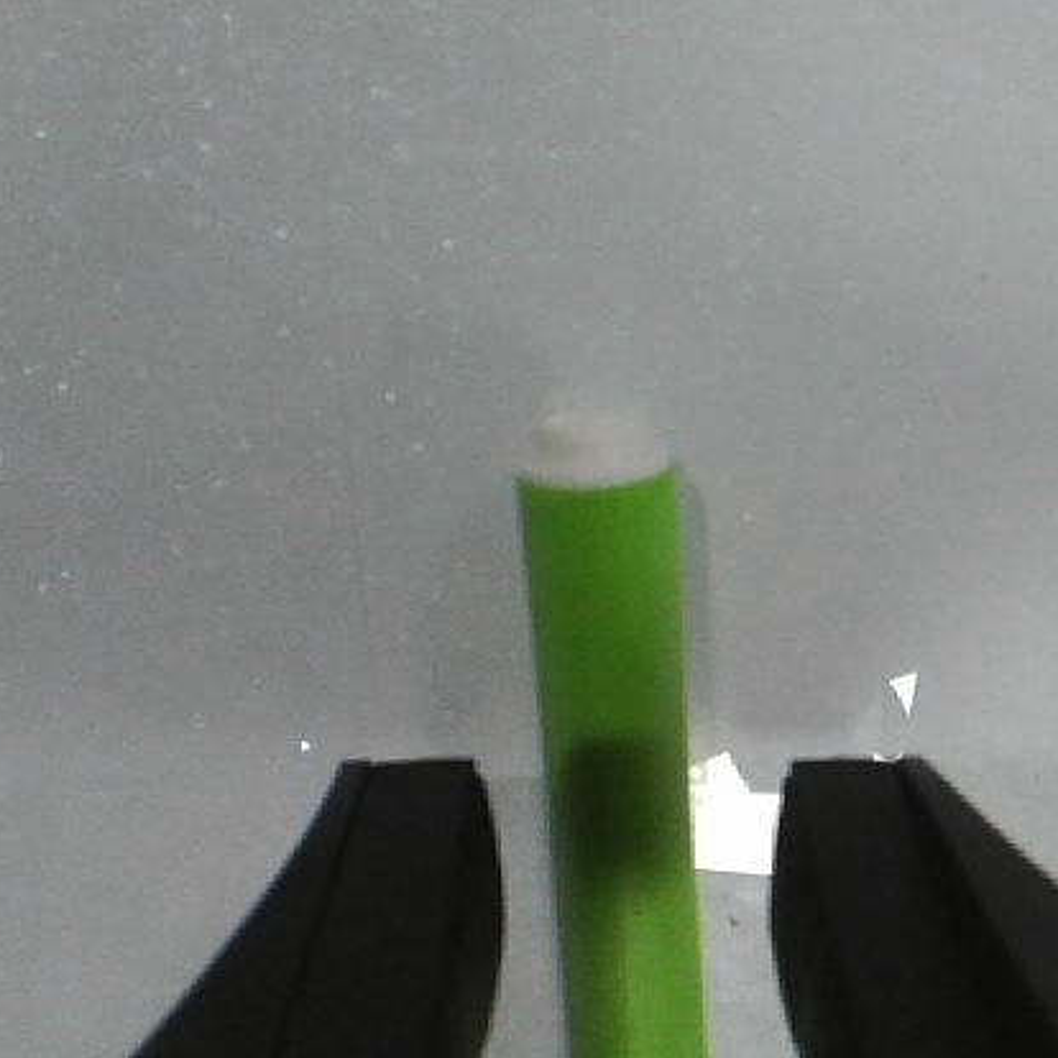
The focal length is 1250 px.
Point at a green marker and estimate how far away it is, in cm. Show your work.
Location: (622, 783)
Edges: (545, 793), (687, 782)
Span in pixels = sqrt((687 - 545)^2 + (793 - 782)^2) = 142 px
Actual span: about 1.5 cm
Depth = focal length * actual span / span in pixels = 1250 * 1.5 / 142 = 13.2 cm
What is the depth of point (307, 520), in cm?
13.3
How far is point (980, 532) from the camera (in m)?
0.135
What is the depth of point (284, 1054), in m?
0.076
